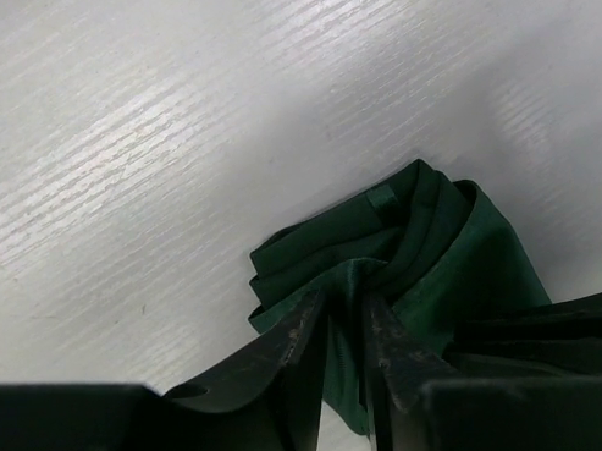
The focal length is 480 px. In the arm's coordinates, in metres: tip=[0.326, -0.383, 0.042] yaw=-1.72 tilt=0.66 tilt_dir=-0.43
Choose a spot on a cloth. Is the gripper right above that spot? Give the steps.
Cloth: pixel (423, 241)
Where the gripper would land: (343, 300)
Offset right in the picture: about 0.027 m
Offset up in the picture: about 0.016 m
Picture right, in the arm's axes = (cos(yaw), sin(yaw)) = (cos(-1.72), sin(-1.72)) = (-0.149, -0.989)
Picture up, in the arm's axes = (-sin(yaw), cos(yaw)) = (0.989, -0.149)
Move = offset right * picture right + offset up * picture up = 0.027 * (-0.149, -0.989) + 0.016 * (0.989, -0.149) = (0.012, -0.029) m
New position = tip + move = (0.326, -0.383) + (0.012, -0.029) = (0.338, -0.412) m
Distance to move = sqrt(0.012^2 + (-0.029)^2) = 0.031 m
Lined up (within 0.02 m)? 0.031 >= 0.02, so no
